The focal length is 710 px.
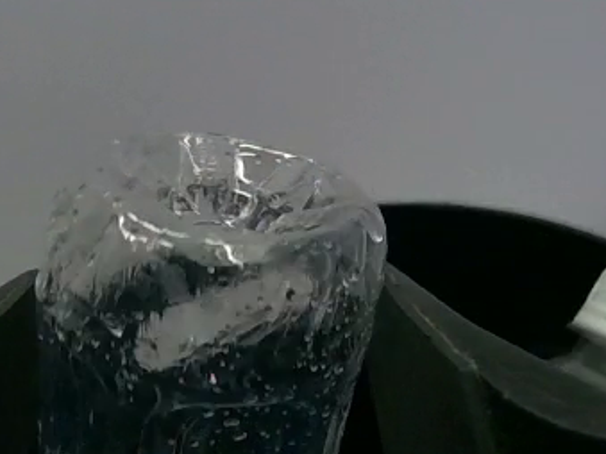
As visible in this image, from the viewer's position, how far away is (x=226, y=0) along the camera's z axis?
0.383 meters

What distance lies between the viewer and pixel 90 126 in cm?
37.9

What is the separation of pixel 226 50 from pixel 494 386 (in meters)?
0.336

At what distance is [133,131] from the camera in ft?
1.283

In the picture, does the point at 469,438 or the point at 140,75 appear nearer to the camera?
the point at 469,438

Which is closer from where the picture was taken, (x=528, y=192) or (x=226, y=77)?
(x=226, y=77)

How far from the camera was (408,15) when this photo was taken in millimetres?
435

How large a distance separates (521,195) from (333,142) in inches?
6.61

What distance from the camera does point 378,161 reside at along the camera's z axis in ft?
1.541

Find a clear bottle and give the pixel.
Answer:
[202, 349]

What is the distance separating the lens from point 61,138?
0.375 m

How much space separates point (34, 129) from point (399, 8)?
22.7cm

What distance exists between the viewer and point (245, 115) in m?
0.416

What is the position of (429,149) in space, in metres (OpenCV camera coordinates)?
(0.084, -0.053, 0.484)

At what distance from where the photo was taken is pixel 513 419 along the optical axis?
3.00 inches

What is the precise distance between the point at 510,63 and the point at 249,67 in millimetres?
187

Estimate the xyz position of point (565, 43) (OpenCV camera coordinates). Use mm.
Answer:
(179, -126, 496)

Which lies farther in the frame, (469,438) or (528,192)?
(528,192)
